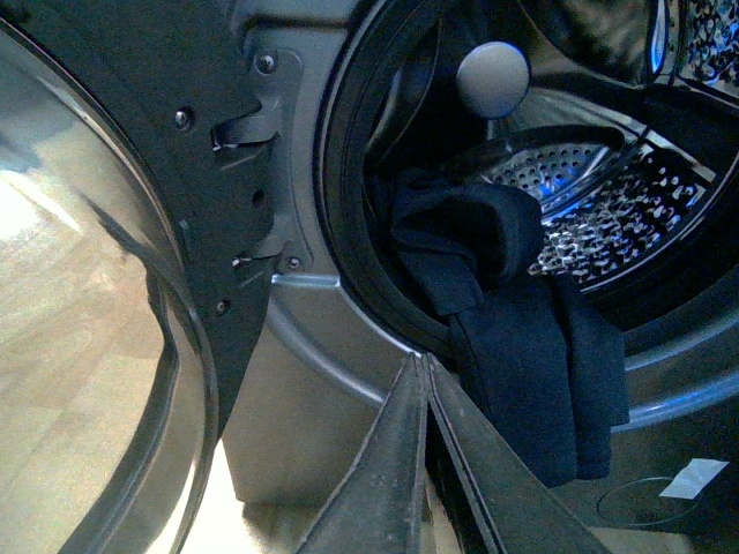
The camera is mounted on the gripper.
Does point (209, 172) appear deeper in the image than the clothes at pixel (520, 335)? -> no
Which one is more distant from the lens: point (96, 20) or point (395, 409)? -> point (96, 20)
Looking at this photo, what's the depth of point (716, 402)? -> 42.3 centimetres
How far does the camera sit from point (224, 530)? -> 57.8 centimetres
